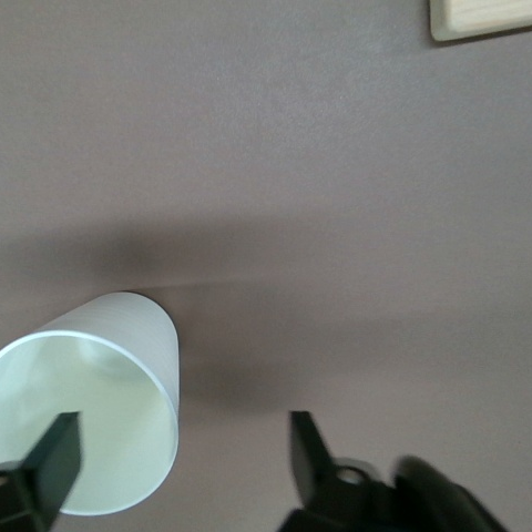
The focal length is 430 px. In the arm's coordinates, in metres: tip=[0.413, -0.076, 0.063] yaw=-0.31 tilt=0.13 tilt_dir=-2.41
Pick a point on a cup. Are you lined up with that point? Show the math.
Cup: at (103, 360)
Going straight down, the gripper lands at: (197, 350)
Gap right in the image ≈ -0.050 m
Gap up in the image ≈ -0.004 m
Image right, in the arm's axes = (cos(yaw), sin(yaw)) = (cos(-0.31), sin(-0.31)) = (0.952, -0.305)
Image up, in the arm's axes = (-sin(yaw), cos(yaw)) = (0.305, 0.952)
Move = gap right × image right + gap up × image up = -0.050 × (0.952, -0.305) + (-0.004) × (0.305, 0.952) = (-0.049, 0.011) m
Goal = tip + move = (0.413, -0.076) + (-0.049, 0.011) = (0.364, -0.065) m
Distance to move = √((-0.049)² + 0.011²) = 0.050 m
Lined up (within 0.02 m)? 0.050 ≥ 0.02, so no
